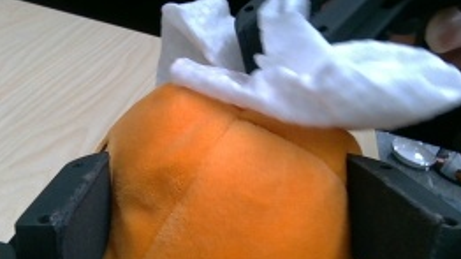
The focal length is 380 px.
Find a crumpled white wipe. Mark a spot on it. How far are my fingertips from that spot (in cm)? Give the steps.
Where the fingertips would meet: pixel (224, 178), depth ≈ 11.4 cm
Crumpled white wipe: pixel (321, 74), depth ≈ 9.8 cm
Forward = object depth - fingertip depth = 9.8 - 11.4 = -1.6 cm
Right of the fingertips ≈ 2.4 cm
Down from the fingertips ≈ -2.8 cm
Total distance = sqrt(forward^2 + right^2 + down^2) = sqrt((-1.6)^2 + 2.4^2 + (-2.8)^2) = 4.0 cm
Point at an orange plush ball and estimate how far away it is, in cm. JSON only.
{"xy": [233, 233], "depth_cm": 8.3}
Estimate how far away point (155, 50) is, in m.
0.44
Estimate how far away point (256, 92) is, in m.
0.10
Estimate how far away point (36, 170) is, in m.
0.26
